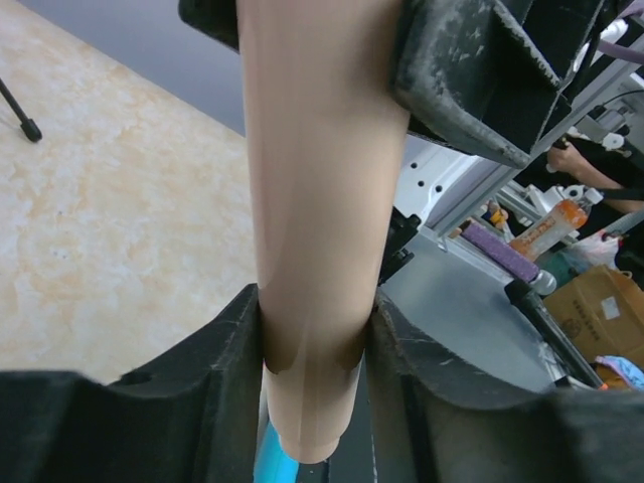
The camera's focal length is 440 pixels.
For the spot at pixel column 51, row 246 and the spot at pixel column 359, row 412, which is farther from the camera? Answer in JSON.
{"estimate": "spot at pixel column 359, row 412"}
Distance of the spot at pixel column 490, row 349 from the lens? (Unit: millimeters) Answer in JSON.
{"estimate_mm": 704}
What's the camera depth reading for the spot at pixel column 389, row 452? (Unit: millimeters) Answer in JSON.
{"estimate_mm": 90}
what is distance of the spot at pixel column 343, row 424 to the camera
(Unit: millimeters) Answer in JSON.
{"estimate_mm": 150}
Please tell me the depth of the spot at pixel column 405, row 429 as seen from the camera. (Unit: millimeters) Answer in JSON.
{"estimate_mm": 74}
